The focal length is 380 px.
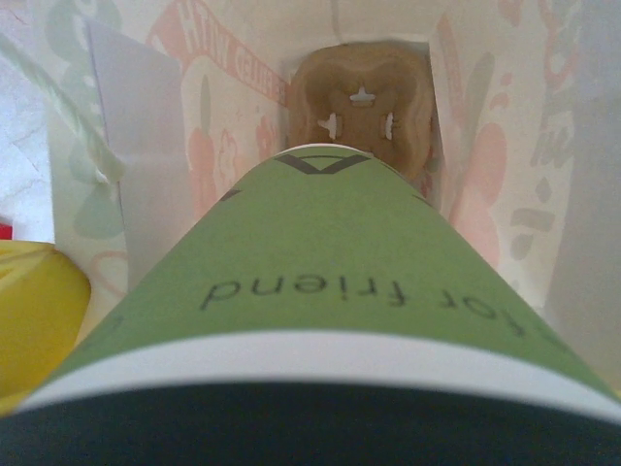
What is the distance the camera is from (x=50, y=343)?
3.30 inches

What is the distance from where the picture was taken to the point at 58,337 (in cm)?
8.6

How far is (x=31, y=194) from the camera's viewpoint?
414 millimetres

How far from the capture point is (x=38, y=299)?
8.2cm

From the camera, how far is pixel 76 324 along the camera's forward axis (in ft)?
0.299

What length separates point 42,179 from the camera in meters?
0.407

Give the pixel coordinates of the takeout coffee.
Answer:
(340, 243)

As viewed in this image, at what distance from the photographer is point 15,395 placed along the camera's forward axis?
0.242ft

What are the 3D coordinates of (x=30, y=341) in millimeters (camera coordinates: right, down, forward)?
(-58, 22, 79)

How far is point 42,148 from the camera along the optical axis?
40.1 centimetres

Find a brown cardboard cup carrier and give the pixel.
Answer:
(361, 97)

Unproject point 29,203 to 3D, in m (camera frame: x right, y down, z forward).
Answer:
(-0.305, -0.034, 0.417)
